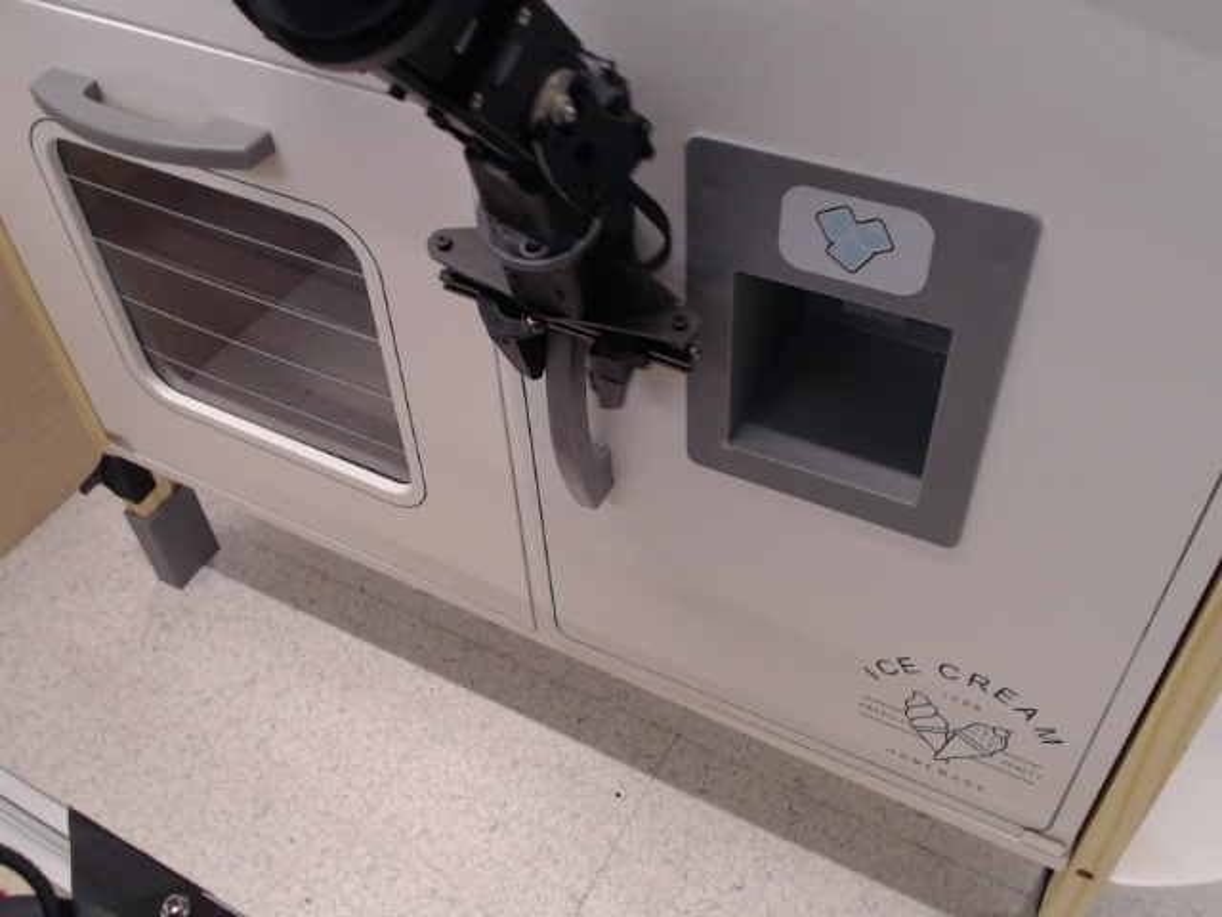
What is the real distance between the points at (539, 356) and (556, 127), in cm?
17.1
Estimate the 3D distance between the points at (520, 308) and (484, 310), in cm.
1.3
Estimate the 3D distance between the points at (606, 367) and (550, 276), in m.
0.05
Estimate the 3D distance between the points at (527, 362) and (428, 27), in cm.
23.0
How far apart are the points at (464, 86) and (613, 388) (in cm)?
17.7
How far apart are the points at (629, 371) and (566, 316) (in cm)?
3.4
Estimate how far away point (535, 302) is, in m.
0.40
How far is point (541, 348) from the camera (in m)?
0.46
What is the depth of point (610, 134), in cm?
32.7
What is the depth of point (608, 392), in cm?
44.0
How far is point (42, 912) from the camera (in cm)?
25.6
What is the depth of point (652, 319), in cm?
39.6
